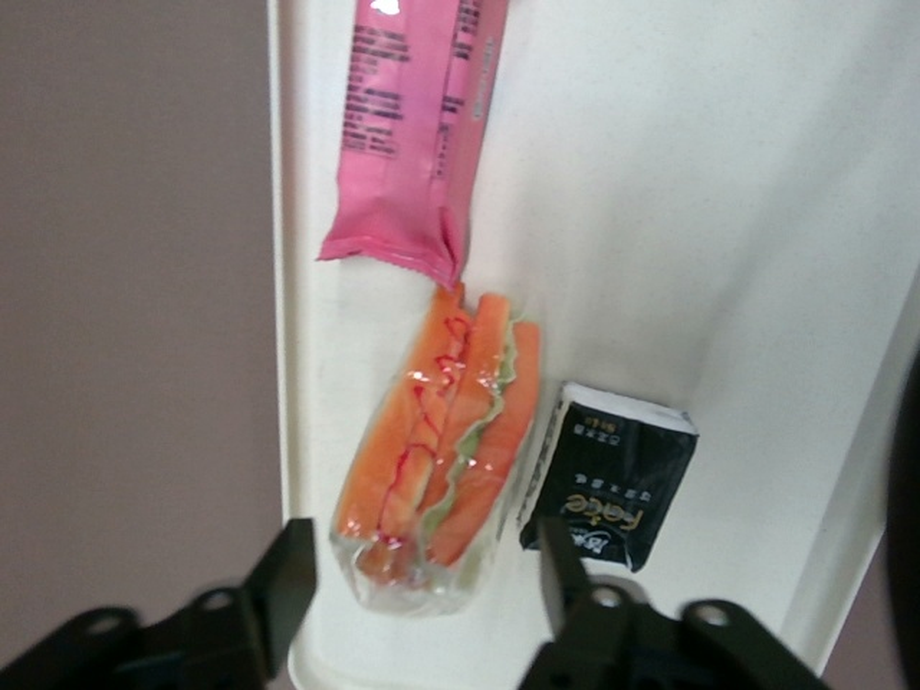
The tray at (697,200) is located 15.6 centimeters from the end effector's fingertips.
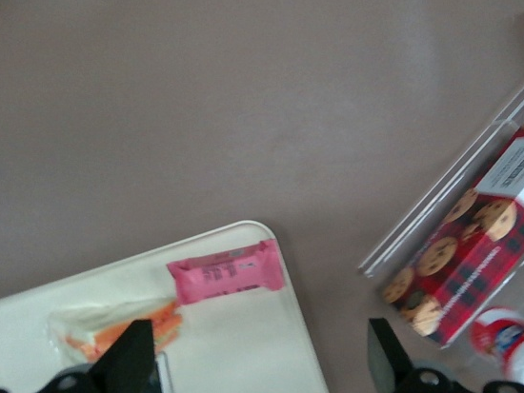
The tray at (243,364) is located 32.2 centimeters from the end effector's fingertips.
